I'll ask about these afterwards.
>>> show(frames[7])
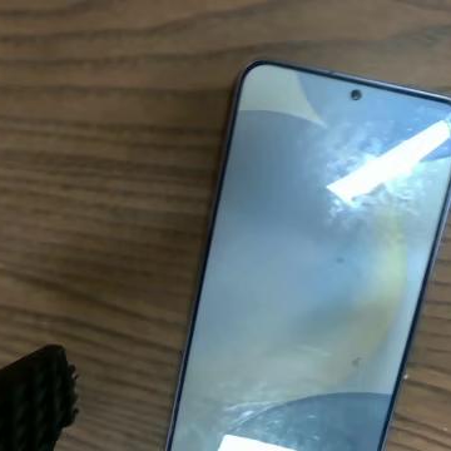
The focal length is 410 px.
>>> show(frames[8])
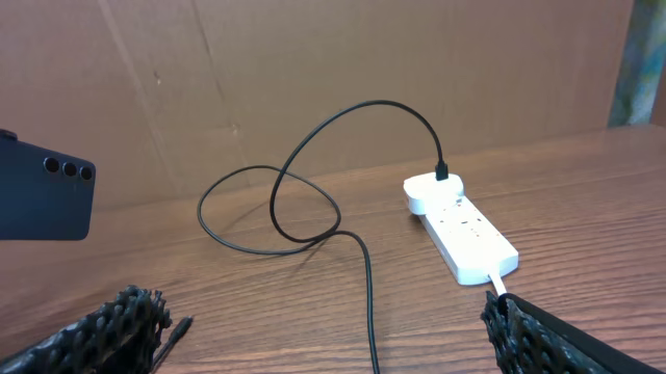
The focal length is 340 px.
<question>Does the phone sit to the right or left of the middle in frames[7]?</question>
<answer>Right</answer>
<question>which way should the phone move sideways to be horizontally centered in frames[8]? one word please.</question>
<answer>Right</answer>
